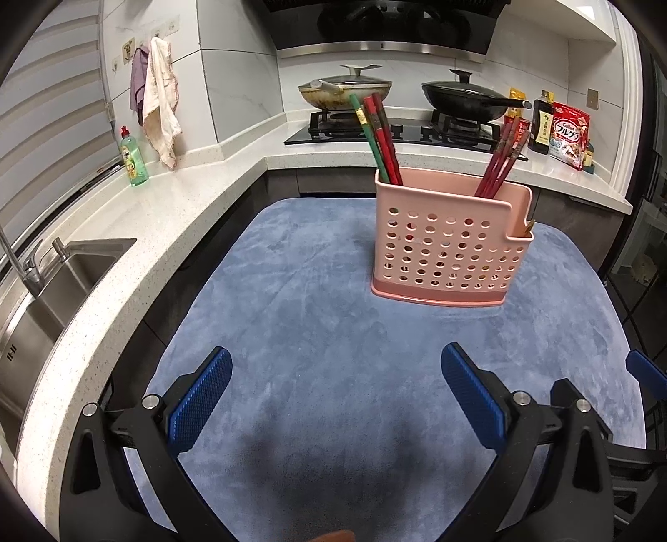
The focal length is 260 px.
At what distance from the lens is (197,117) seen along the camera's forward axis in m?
0.56

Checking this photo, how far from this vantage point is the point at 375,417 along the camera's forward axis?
0.671 ft

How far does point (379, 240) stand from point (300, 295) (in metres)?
0.12

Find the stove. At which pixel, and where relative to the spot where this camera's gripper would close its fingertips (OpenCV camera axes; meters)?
(399, 129), offset (0.192, -0.448, 0.521)

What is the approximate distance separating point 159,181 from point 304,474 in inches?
32.60

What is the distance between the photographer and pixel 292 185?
678mm

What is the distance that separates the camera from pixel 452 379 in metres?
0.10

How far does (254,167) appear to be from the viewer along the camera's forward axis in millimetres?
575

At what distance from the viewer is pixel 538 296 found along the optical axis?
287mm

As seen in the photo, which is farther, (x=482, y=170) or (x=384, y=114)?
(x=482, y=170)

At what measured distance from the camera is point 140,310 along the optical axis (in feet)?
0.90

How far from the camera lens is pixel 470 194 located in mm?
258

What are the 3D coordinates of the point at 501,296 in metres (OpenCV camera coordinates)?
(0.218, 0.034, 0.282)

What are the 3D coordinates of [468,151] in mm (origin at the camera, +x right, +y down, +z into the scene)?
(382, -339, 599)

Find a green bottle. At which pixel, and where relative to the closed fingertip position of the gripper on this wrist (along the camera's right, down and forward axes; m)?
(134, 160), offset (-0.673, -0.406, 0.480)

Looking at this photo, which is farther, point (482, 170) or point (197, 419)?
point (482, 170)

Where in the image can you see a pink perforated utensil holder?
[448,246]

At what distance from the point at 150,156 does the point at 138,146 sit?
71 millimetres

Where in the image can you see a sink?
[54,284]

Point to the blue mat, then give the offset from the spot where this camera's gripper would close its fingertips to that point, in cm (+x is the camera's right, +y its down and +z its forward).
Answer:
(333,333), offset (0.0, 3.5, 14.7)

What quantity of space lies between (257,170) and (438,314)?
538mm
